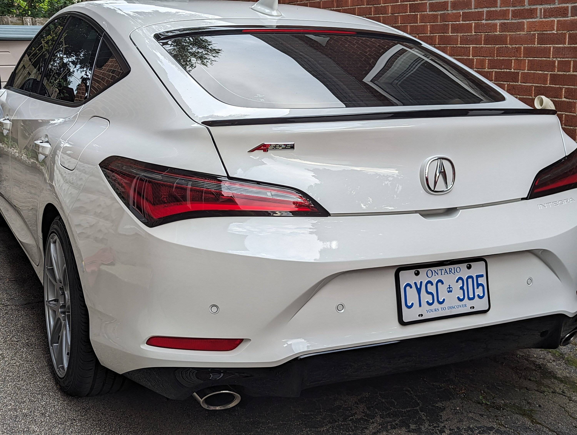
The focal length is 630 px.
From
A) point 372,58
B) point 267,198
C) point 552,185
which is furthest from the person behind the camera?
point 372,58

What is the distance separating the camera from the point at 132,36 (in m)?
2.49

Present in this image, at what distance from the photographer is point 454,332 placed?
6.62 feet

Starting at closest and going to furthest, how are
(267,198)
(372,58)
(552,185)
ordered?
1. (267,198)
2. (552,185)
3. (372,58)

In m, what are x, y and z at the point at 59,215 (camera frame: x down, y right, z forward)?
(-0.01, -0.91, 2.54)

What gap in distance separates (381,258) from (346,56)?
1.04m

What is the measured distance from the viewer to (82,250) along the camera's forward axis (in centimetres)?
218

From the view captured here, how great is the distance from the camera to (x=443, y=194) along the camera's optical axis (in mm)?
1981

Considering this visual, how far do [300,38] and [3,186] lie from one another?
2148 mm

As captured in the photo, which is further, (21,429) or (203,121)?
(21,429)

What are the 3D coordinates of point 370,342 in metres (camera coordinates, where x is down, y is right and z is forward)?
(0.38, 0.25, 1.92)

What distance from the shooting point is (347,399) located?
8.57ft

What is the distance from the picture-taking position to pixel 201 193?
6.06ft

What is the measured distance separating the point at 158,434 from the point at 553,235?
158 centimetres

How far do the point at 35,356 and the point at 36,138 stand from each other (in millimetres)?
1022

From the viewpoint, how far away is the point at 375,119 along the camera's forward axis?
200cm

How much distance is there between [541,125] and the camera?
219cm

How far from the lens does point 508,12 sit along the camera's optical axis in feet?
15.0

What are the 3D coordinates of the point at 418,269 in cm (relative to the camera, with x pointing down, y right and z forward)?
(16, 40, 195)

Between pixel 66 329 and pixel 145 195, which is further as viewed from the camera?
pixel 66 329

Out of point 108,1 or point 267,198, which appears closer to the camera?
point 267,198

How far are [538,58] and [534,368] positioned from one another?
2.41 metres

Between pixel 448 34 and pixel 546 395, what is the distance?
3.39m
